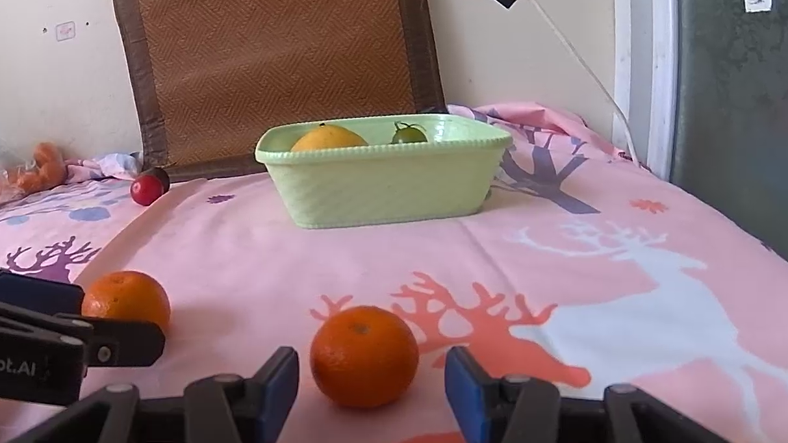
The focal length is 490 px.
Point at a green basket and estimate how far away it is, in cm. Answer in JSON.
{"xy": [379, 182], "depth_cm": 29.6}
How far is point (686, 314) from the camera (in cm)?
19.0
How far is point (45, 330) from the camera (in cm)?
12.0
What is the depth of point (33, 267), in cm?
28.0
